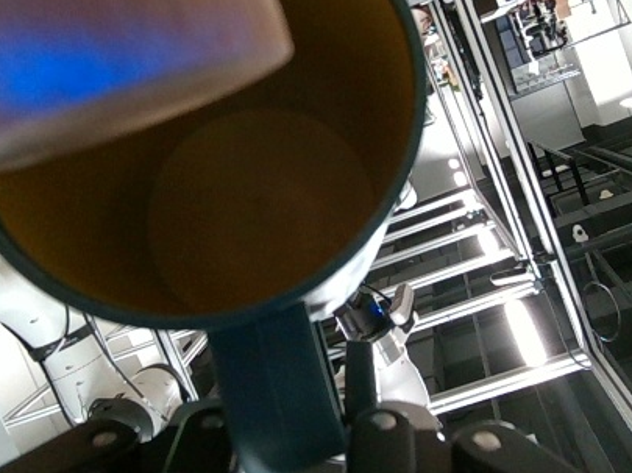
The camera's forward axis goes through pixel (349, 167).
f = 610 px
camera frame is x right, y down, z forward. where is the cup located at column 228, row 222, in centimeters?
-3.5, 1.6, 17.4
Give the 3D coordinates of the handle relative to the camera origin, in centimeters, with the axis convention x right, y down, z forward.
-1.4, 3.4, 10.4
